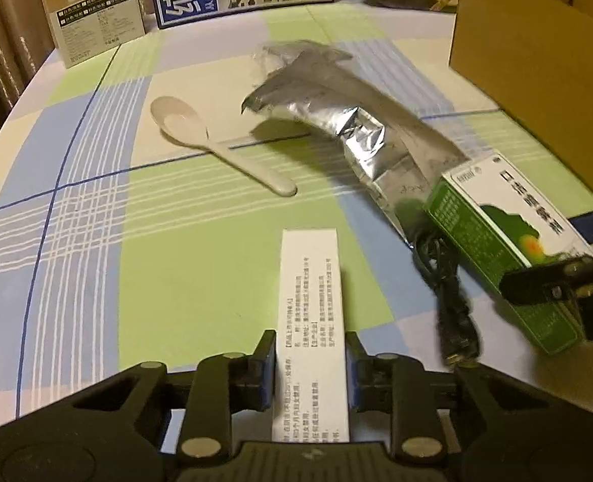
Could you estimate how far point x=280, y=19 is from the camera? Reply in plain English.
Answer:
Roughly 46.9 cm.
How much more depth does point x=9, y=95 have than point x=514, y=186? Reply in plain English.
Answer:
Around 91.9 cm, I think.
Need the closer of point x=533, y=299 and point x=458, y=278 to the camera. Reply in plain English.
Answer:
Point x=533, y=299 is in front.
Which is closer: point x=207, y=405, point x=532, y=39? Reply in plain English.
Answer:
Looks like point x=207, y=405.
Measure point x=533, y=299 to point x=514, y=186, straight line. Reply in plain English.
Answer:
Roughly 6.9 cm in a straight line.
What is the distance between point x=9, y=95 and point x=532, y=39, measured point to point? Reply in plain English.
Answer:
Approximately 164.0 cm.
